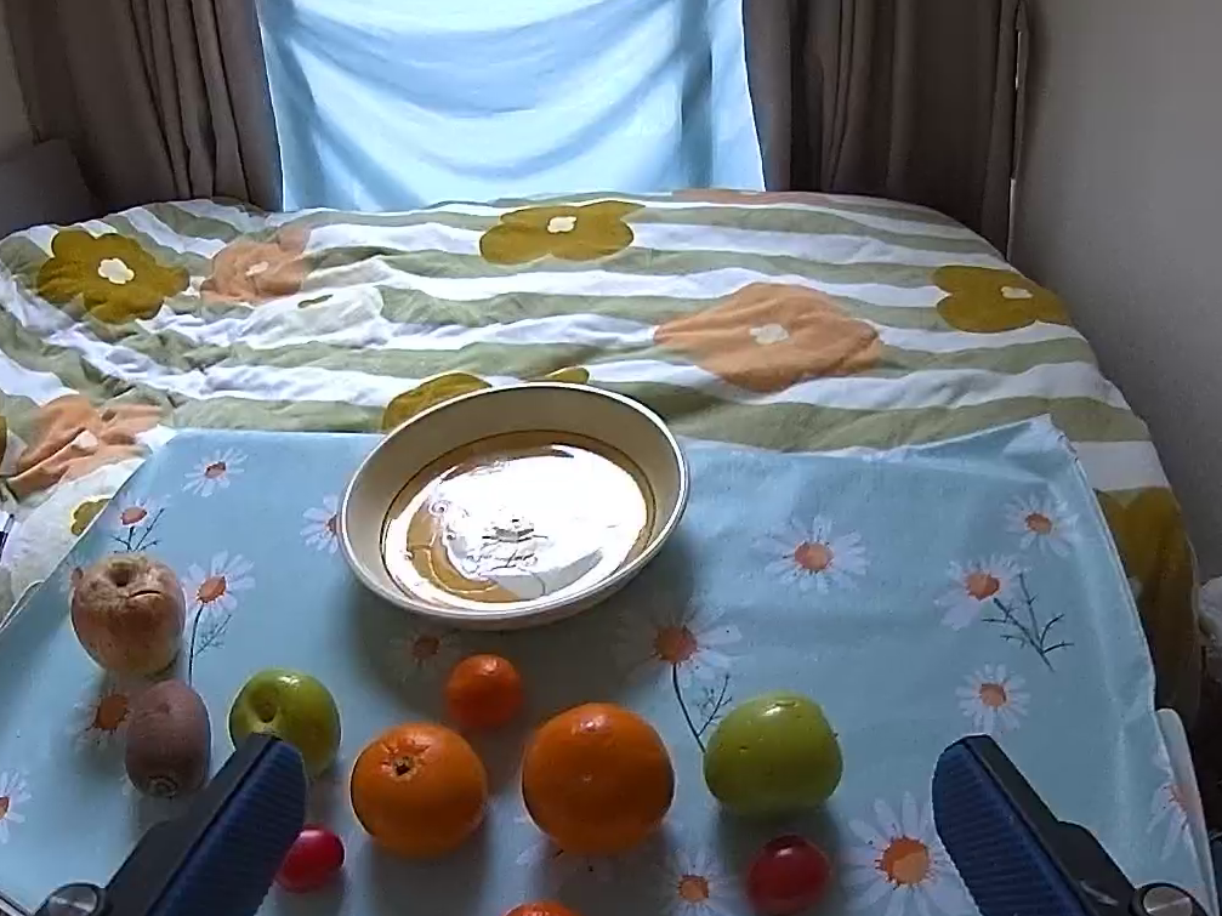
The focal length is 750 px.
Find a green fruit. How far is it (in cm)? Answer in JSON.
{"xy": [771, 752], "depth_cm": 26.8}
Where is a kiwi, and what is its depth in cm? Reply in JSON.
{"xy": [164, 720], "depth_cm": 30.5}
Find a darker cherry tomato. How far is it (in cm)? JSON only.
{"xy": [791, 872], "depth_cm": 25.4}
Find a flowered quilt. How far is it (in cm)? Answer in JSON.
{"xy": [771, 319], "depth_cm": 93.5}
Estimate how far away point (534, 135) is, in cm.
148.5
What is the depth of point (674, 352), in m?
0.895
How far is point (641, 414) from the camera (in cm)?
45.0
